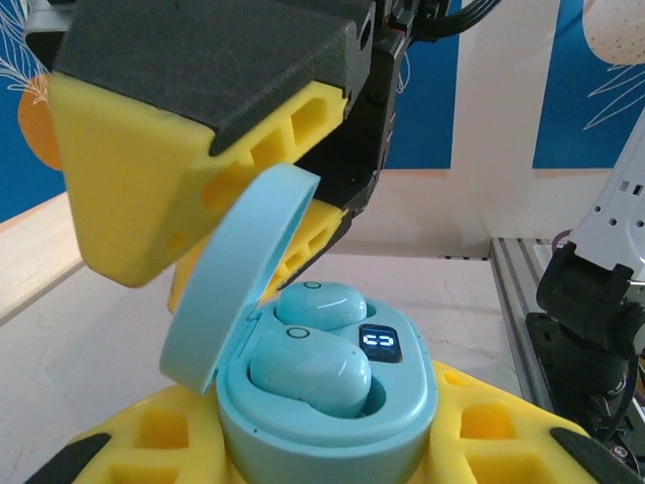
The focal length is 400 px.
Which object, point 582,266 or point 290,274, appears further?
point 582,266

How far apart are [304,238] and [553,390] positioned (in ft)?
1.258

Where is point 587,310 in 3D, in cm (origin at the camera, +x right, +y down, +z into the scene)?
(22.3, 5.9, 33.2)

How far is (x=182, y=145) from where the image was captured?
63 millimetres

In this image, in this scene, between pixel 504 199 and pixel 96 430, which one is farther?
pixel 504 199

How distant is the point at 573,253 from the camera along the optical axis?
34.8 centimetres

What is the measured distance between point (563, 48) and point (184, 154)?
642 millimetres

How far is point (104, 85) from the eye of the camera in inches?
2.67

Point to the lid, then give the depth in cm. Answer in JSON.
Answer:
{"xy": [234, 272], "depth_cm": 5.8}

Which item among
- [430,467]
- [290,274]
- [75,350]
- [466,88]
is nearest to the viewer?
[430,467]

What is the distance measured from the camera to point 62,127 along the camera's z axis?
0.225 ft

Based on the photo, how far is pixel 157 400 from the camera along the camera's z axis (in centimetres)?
6.9

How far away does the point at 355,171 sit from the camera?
0.477ft

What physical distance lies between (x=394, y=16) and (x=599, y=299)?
319mm

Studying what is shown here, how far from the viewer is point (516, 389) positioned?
16.08 inches

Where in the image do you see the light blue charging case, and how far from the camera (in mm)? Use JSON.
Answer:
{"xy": [333, 429], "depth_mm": 55}

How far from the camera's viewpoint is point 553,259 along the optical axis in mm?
362

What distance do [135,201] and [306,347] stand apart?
1.55 inches

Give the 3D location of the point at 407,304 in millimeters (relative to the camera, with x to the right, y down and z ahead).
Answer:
(116, 89, 548)
